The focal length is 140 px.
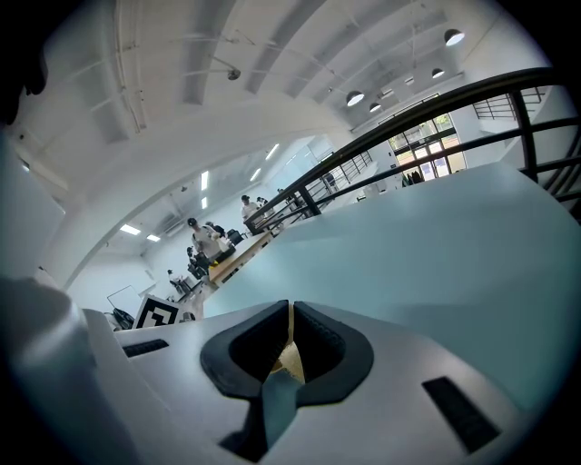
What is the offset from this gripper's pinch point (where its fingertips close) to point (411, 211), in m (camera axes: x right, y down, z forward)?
(0.345, -0.115, 0.200)

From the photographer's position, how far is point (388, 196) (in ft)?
1.56

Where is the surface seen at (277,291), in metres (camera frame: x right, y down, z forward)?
(-0.037, 0.166, 0.377)

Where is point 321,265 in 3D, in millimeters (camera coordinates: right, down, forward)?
(87, 89, 367)

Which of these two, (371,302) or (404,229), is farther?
(404,229)

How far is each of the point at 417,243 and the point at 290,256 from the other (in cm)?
42.0

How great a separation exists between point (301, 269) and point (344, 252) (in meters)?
0.14

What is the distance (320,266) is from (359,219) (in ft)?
0.82

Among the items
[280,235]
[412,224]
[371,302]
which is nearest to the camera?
[371,302]

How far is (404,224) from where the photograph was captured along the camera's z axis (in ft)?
0.94

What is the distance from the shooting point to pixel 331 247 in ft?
1.39

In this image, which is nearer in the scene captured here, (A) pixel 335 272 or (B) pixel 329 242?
(A) pixel 335 272

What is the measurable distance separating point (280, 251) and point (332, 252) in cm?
34.6

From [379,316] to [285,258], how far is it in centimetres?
43.3

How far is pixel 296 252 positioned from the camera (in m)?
0.56

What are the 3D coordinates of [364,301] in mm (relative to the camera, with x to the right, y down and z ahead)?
(120, 111, 193)

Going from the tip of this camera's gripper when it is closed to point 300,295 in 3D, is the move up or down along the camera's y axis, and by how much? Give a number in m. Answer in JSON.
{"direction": "down", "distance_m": 0.092}

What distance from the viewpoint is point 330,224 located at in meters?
0.60

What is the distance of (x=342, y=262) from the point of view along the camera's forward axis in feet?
1.06

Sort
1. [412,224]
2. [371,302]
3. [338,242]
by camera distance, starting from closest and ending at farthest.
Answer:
[371,302], [412,224], [338,242]

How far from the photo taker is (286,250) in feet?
2.12

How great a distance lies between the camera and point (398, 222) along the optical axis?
308mm

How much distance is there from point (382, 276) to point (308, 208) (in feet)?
3.09

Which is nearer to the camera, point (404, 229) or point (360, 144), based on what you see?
point (404, 229)

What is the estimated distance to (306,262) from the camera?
430 mm

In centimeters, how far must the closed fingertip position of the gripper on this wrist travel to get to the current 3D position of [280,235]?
85.1
